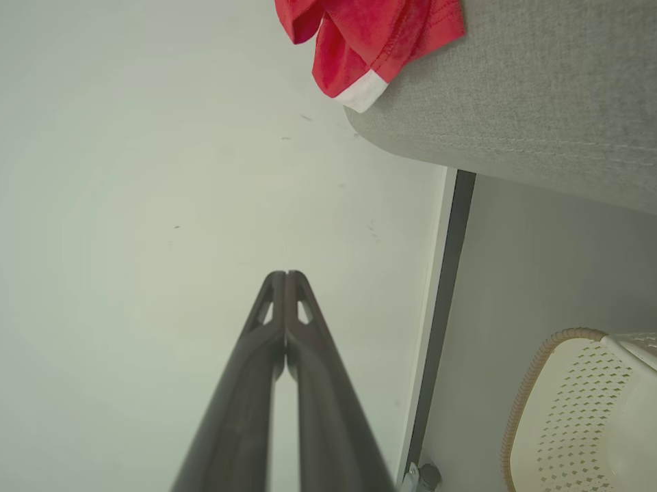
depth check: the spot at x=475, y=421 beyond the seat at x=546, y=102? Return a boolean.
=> True
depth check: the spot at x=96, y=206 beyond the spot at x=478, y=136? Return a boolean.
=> True
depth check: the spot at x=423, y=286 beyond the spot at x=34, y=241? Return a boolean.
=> True
